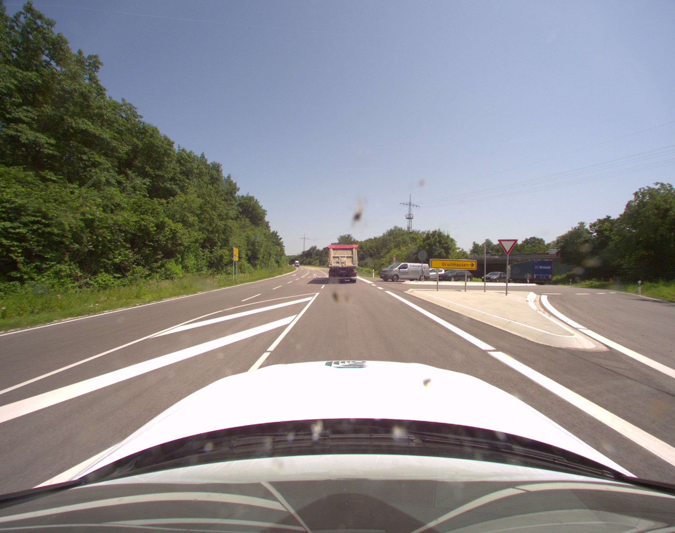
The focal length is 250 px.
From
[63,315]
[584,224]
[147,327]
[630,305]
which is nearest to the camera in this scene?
[147,327]

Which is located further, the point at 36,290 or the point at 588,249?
the point at 588,249

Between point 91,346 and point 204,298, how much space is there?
8101 mm

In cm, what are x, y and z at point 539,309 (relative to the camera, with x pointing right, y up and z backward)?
(674, -150, -864)

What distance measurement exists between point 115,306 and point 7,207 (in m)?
5.64

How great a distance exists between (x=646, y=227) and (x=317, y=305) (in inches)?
1474

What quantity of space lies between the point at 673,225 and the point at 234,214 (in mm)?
46279

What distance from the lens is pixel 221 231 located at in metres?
29.3

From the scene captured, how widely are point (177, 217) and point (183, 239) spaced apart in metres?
4.36

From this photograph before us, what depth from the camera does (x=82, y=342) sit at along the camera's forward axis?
5.48 m

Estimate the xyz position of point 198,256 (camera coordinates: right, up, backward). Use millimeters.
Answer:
(-13679, 836, -24071)

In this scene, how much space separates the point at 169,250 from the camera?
885 inches

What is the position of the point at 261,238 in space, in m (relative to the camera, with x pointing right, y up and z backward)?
(-16.29, 5.26, -50.83)

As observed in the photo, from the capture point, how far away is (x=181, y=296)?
14443 millimetres

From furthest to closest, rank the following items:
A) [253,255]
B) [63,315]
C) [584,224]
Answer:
[584,224] → [253,255] → [63,315]

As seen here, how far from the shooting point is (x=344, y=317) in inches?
292

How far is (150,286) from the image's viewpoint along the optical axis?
651 inches

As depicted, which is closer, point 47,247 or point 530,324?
point 530,324

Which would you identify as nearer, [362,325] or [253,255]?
[362,325]

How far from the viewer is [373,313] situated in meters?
7.93

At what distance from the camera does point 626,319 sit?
7396 mm

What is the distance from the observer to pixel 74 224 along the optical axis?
40.4ft

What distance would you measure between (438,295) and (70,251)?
728 inches
